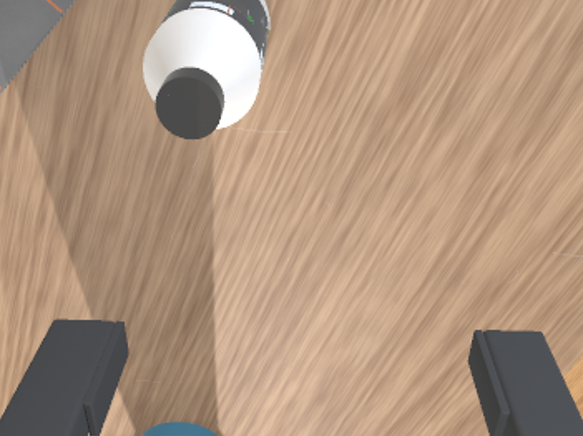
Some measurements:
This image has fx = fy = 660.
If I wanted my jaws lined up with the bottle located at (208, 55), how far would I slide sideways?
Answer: Probably 4.6 cm to the left.
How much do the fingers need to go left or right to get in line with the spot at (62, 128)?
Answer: Looks like 17.1 cm to the left.
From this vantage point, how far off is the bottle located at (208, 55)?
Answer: 31.1 cm from the camera.
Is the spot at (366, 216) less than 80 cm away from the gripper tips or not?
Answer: yes
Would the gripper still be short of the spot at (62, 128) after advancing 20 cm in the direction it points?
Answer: yes
